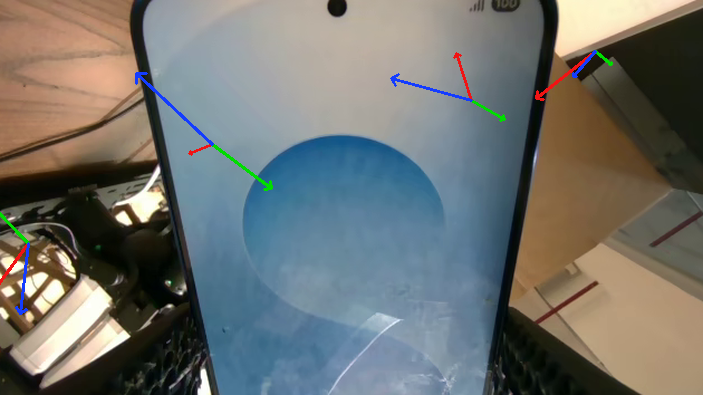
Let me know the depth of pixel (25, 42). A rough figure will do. 262 mm
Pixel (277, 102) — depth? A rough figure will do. 70 mm
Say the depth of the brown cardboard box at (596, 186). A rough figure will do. 885 mm
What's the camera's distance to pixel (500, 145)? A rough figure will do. 73 mm
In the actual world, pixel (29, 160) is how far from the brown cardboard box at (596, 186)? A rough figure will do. 1069 mm
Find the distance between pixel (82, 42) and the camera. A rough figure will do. 298 mm
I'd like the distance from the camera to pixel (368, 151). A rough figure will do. 73 mm
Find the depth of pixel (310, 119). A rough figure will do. 71 mm
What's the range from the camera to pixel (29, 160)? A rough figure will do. 374 mm
